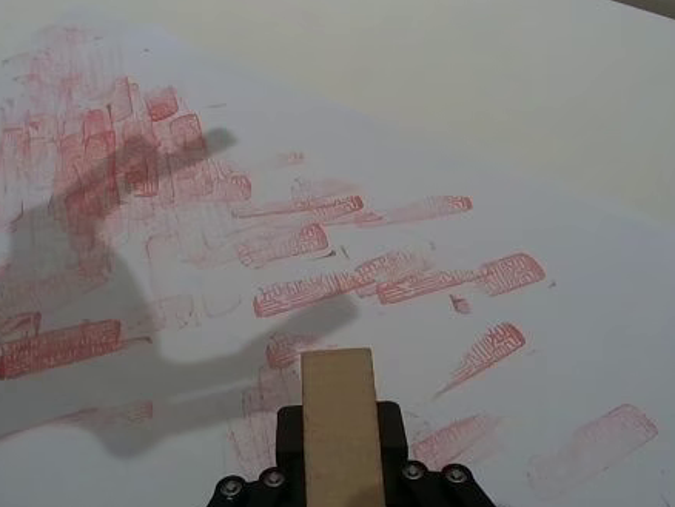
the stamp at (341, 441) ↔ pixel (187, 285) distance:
3.3 inches
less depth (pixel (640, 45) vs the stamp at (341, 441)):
The stamp at (341, 441)
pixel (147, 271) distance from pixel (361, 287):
2.9 inches
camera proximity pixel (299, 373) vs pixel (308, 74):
Pixel (299, 373)
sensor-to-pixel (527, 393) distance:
7.2 inches
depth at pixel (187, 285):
8.0 inches
